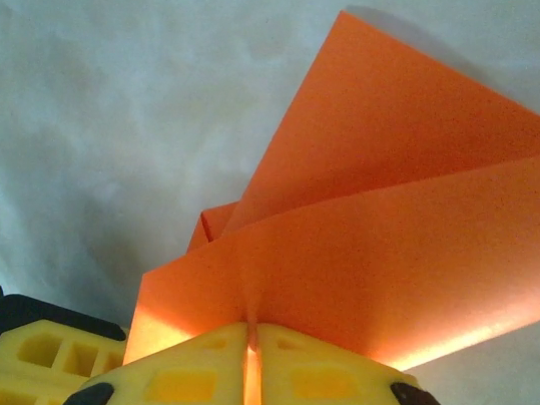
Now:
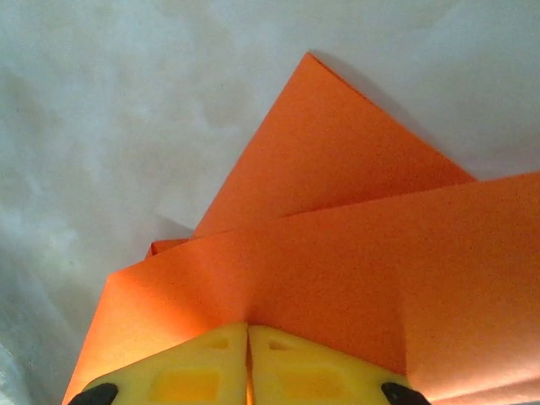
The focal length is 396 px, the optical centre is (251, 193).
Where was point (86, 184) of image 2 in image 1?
[131, 135]
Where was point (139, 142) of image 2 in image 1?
[185, 86]
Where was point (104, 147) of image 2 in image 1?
[150, 96]
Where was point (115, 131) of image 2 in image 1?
[161, 79]
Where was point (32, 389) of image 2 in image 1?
hidden
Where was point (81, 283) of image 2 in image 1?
[124, 234]
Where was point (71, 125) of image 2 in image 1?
[117, 79]
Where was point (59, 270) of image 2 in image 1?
[102, 224]
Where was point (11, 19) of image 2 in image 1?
out of view
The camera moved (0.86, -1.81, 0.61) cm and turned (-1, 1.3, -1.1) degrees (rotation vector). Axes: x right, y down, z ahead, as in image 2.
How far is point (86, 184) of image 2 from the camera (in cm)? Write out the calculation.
In image 1: (131, 135)
Lens distortion: small
With the camera's turn undone = (131, 135) rotated by (1, -1.3, 1.1) degrees = (122, 125)
Parallax in y = 125 - 184 = -59 px
Pixels from centre = 125 - 193 = -68 px
Depth = (focal length * move down - pixels from centre * move ahead) / parallax = (396 * (-1.81) - (-68) * 0.61) / (-59) = (-716.76 - (-41.48)) / (-59) = -675.28 / (-59) = 11.4 cm
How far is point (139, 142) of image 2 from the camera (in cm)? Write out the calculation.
In image 1: (185, 86)
Lens distortion: small
With the camera's turn undone = (185, 86) rotated by (1, -1.3, 1.1) degrees = (178, 77)
Parallax in y = 77 - 142 = -65 px
Pixels from centre = 77 - 193 = -116 px
Depth = (focal length * move down - pixels from centre * move ahead) / parallax = (396 * (-1.81) - (-116) * 0.61) / (-65) = (-716.76 - (-70.76)) / (-65) = -646 / (-65) = 9.9 cm
